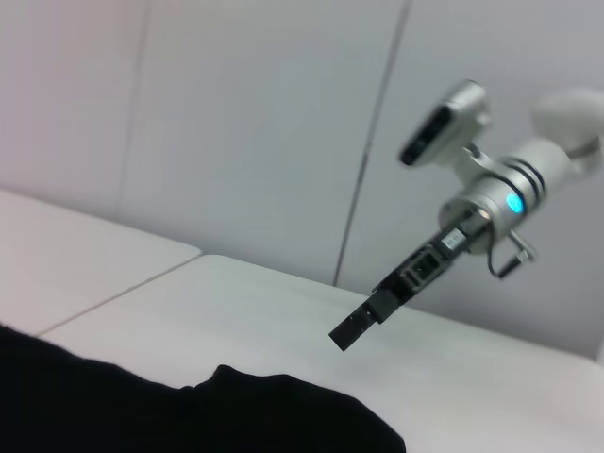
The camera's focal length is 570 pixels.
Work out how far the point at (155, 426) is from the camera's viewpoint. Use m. 0.439 metres
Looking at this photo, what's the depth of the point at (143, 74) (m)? 0.909 metres
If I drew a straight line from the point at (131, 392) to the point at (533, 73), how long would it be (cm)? 63.2 centimetres
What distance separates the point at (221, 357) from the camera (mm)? 581 millimetres
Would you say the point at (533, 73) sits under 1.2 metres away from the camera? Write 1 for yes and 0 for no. 1
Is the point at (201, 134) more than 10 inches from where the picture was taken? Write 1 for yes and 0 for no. 1
